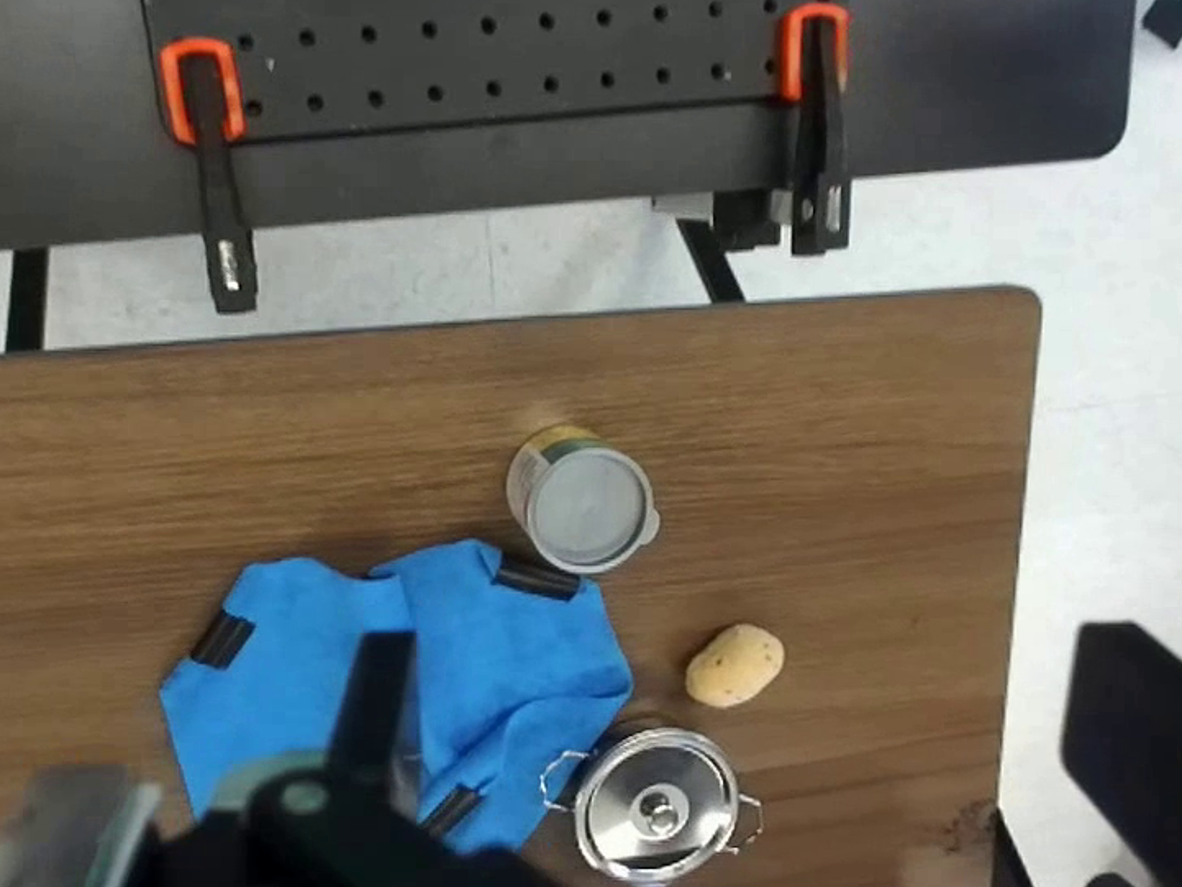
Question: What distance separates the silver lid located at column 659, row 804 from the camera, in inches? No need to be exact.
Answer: 28 inches.

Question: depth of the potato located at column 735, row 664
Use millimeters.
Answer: 715 millimeters.

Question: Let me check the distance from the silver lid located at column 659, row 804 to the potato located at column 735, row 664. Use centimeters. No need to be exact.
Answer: 9 centimeters.

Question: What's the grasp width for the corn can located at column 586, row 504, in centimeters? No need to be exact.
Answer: 7 centimeters.

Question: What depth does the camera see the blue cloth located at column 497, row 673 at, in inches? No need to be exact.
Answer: 28 inches.

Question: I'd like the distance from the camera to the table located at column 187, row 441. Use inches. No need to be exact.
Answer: 25 inches.

